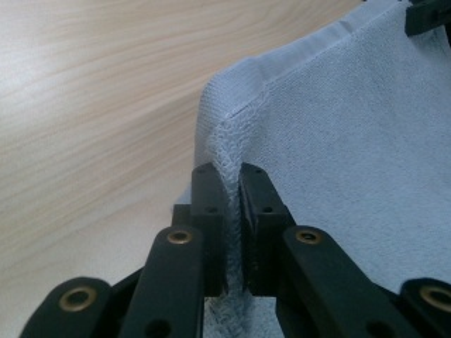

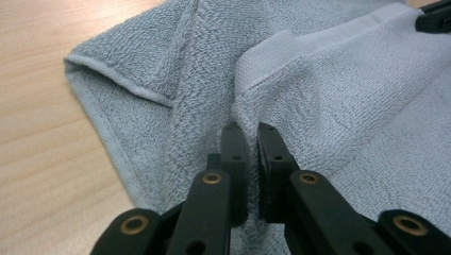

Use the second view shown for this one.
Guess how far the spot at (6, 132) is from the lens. 3.9 in
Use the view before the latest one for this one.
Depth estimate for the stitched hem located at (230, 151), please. 4.5 in
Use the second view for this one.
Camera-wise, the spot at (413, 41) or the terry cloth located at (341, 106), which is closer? the terry cloth located at (341, 106)
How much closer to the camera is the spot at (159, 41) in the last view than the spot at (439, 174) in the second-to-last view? 4.8 in
